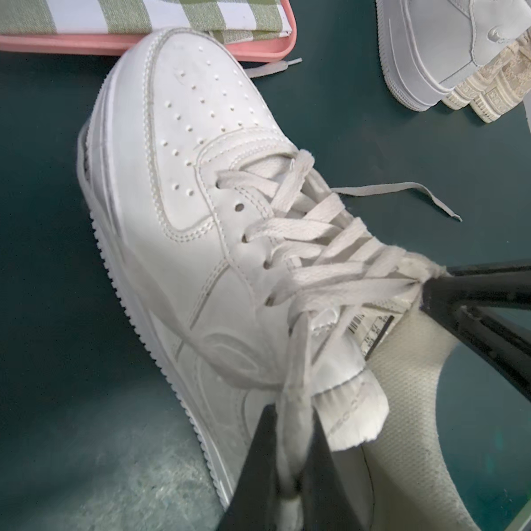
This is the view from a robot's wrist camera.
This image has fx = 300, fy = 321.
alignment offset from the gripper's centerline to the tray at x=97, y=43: left by 10.2 cm; up by 11.3 cm
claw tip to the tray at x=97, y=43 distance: 19.8 cm
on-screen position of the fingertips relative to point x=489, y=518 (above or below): above
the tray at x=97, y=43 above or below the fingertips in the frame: above
